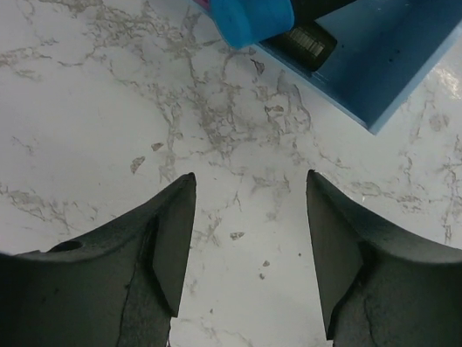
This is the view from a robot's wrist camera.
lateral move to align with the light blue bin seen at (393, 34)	Right by 8.6 cm.
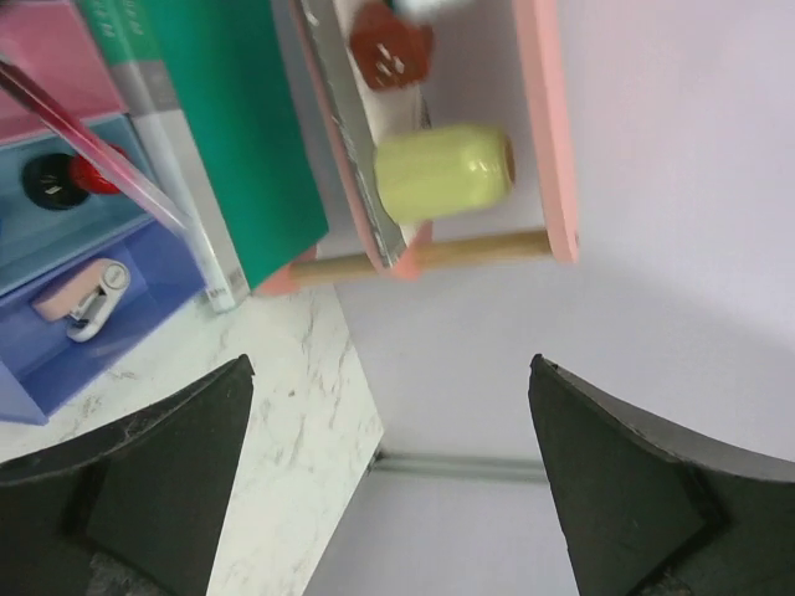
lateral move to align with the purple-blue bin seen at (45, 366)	Left by 25.3 cm.
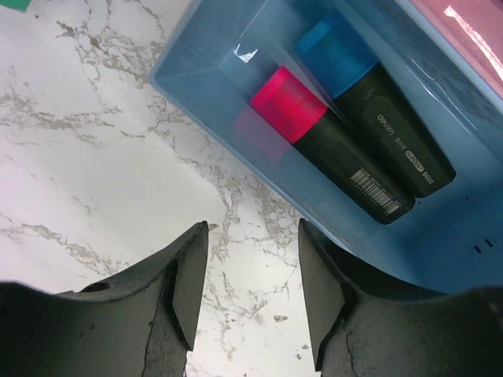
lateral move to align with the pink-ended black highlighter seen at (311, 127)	Right by 3.0 cm.
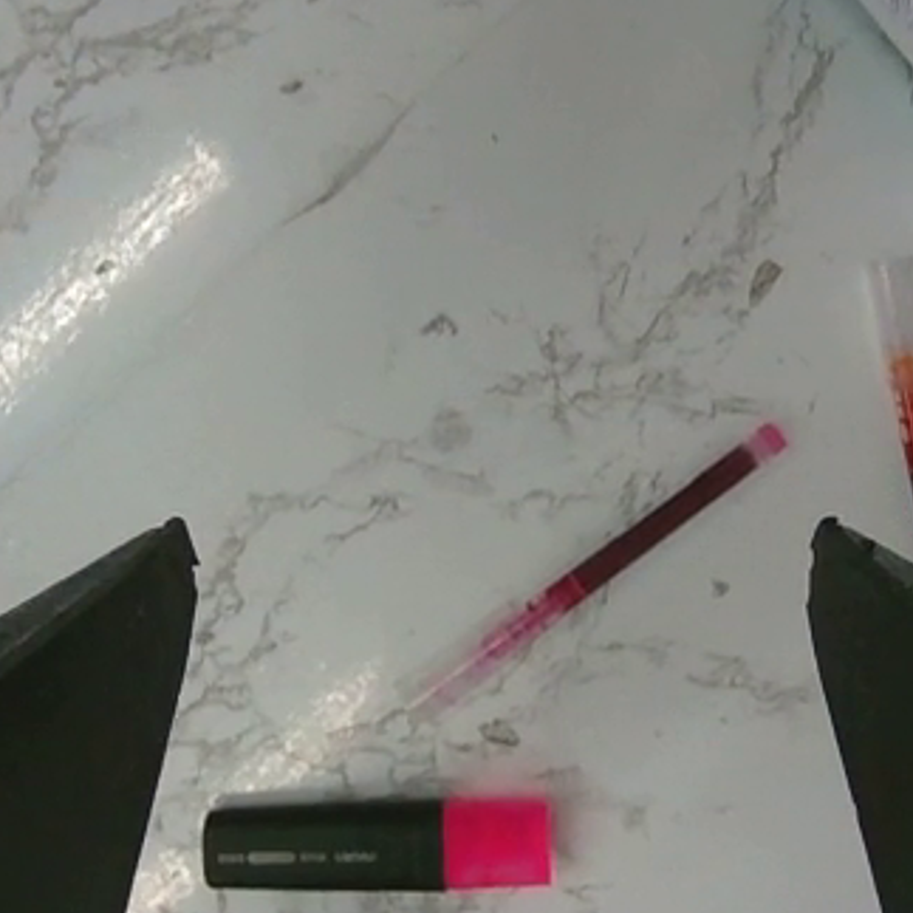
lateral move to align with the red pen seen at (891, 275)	Right by 12.0 cm.
